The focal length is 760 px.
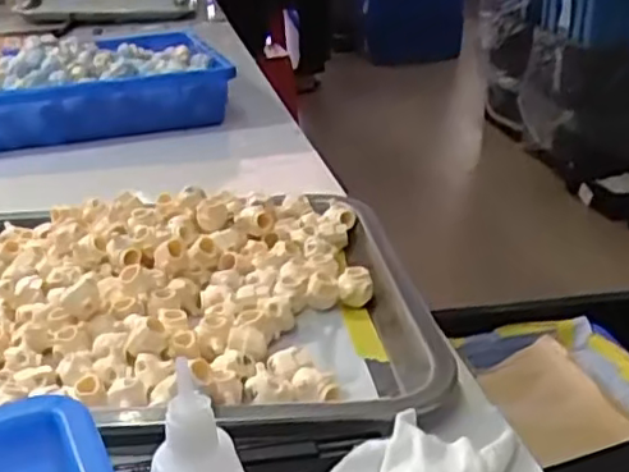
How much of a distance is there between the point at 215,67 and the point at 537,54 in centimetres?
223.3

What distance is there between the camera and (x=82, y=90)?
0.73 meters

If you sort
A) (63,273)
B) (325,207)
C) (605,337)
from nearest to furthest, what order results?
(63,273) → (325,207) → (605,337)

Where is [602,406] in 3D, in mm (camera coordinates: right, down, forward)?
(229, 138, 659)

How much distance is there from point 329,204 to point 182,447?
0.34m

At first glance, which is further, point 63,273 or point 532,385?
point 532,385

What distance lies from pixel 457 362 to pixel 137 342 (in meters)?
0.16

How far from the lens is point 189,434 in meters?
0.23

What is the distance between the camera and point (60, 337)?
15.34 inches

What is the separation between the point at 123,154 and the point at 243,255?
1.004ft

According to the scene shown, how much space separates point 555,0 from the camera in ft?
8.86

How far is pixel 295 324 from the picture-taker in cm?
42.8

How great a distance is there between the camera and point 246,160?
0.77 m

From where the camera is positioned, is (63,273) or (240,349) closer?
(240,349)

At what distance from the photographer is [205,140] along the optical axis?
78.0cm

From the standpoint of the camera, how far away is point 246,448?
12.87 inches

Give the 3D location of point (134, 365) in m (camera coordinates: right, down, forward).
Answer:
(-0.090, 0.065, 0.373)

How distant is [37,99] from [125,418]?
0.48 metres

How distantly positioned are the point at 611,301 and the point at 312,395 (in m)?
0.52

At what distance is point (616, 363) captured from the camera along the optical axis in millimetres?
727

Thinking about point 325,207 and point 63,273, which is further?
point 325,207

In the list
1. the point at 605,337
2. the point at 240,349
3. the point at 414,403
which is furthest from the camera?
the point at 605,337

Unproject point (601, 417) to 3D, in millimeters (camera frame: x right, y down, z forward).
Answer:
(226, 146, 653)
